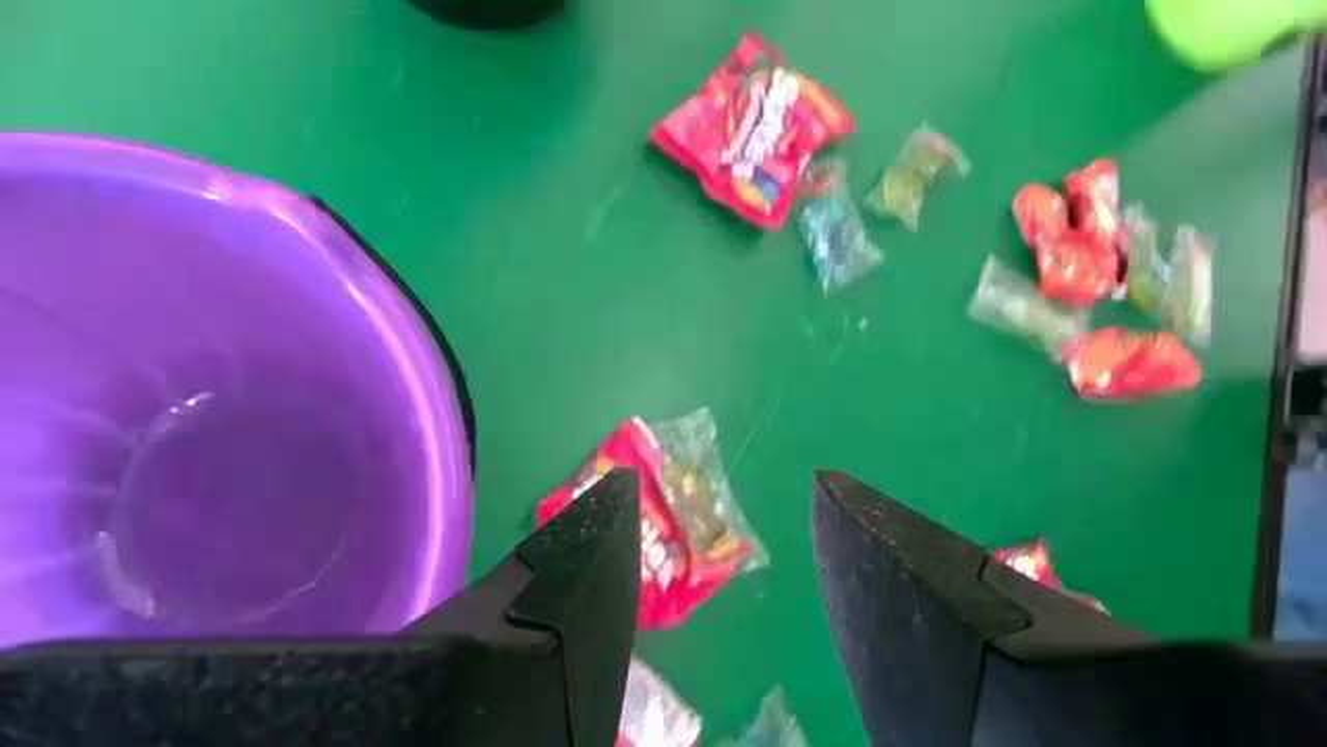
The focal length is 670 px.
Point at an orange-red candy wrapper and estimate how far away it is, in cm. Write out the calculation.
Location: (743, 133)
Opposite edges: (701, 87), (801, 170)
Span in pixels = sqrt((801 - 701)^2 + (170 - 87)^2) = 130 px
Actual span: about 6.7 cm
Depth = focal length * actual span / span in pixels = 670 * 6.7 / 130 = 34.5 cm
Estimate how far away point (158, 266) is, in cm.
18.0
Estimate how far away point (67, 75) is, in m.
0.27
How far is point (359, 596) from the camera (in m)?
0.25
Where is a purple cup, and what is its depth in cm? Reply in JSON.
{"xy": [237, 496], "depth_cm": 25.4}
